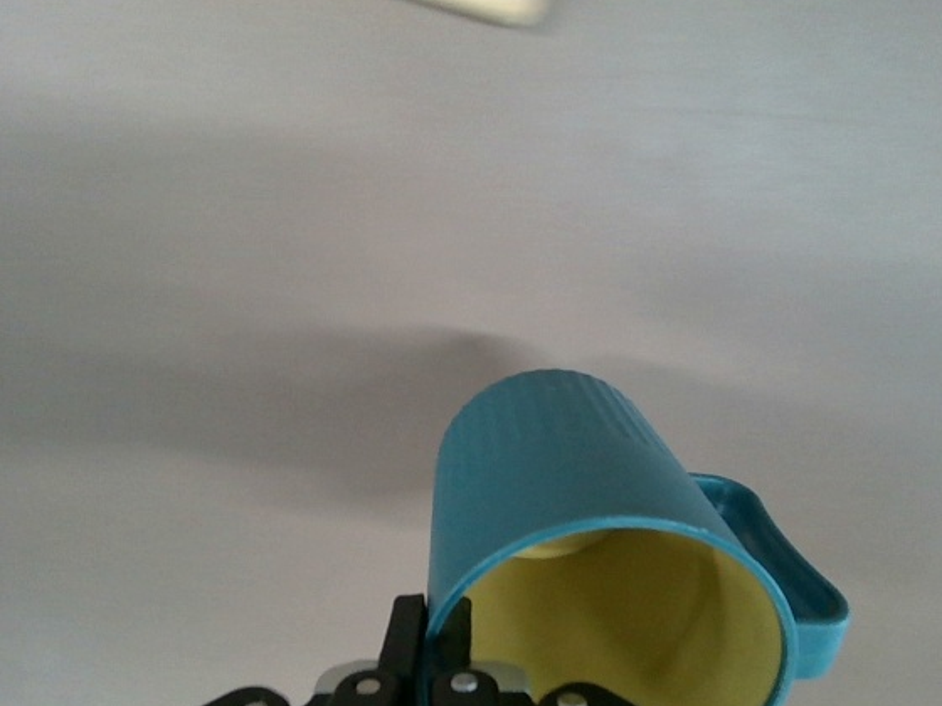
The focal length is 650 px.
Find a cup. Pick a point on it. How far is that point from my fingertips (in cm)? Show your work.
Where the fingertips would meet: pixel (432, 631), depth ≈ 16.4 cm
Cup: pixel (629, 575), depth ≈ 20.8 cm
Forward = object depth − fingertip depth = 20.8 − 16.4 = 4.4 cm
Right of the fingertips ≈ 6.0 cm
Down from the fingertips ≈ -0.2 cm
Total distance = √(forward² + right² + down²) = √(4.4² + 6.0² + (-0.2)²) = 7.4 cm
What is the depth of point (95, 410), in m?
0.276
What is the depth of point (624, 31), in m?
0.236
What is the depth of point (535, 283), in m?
0.268
